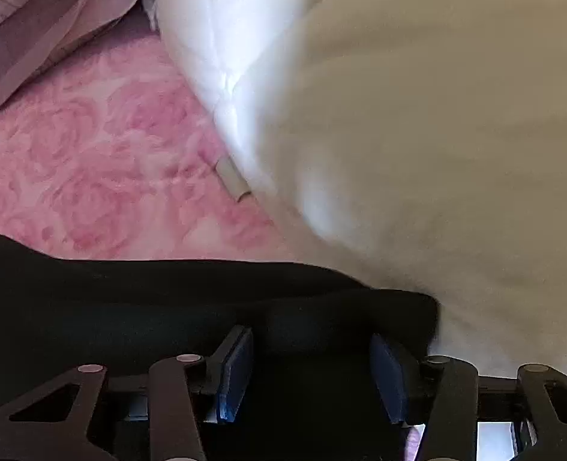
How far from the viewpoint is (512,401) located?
7.5 centimetres

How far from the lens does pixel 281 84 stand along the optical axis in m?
0.19

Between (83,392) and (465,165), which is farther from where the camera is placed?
(465,165)

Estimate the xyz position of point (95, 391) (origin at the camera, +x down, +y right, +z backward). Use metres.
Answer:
(0.030, -0.036, -0.075)

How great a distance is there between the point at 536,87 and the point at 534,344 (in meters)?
0.07

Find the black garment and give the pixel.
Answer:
(132, 296)

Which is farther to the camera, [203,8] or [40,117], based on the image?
[40,117]

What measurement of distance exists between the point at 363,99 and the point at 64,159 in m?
0.32

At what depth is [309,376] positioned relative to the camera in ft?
0.38

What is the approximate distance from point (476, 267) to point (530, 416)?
59 millimetres

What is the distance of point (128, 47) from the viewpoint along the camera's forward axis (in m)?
0.45

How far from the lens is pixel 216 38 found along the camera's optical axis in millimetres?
246

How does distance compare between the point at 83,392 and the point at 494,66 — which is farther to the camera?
the point at 494,66

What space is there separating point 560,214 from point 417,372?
0.170 feet

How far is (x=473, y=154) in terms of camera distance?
0.370 feet

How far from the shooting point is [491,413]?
7.7 centimetres

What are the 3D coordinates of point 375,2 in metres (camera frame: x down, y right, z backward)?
(-0.078, 0.030, -0.136)

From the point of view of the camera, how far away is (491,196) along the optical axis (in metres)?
0.11
